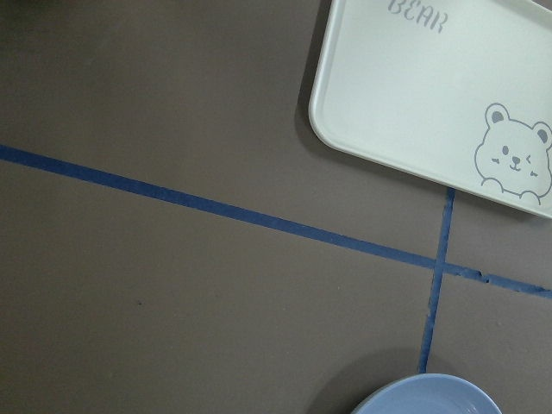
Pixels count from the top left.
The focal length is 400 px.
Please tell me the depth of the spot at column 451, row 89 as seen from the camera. approx. 15.4 inches
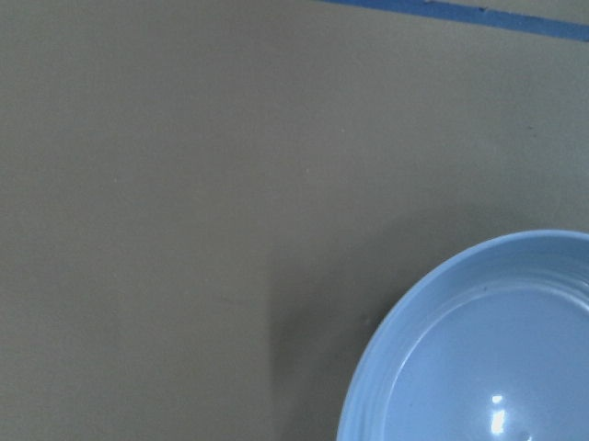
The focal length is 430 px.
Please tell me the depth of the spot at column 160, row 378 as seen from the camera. approx. 7.2 inches
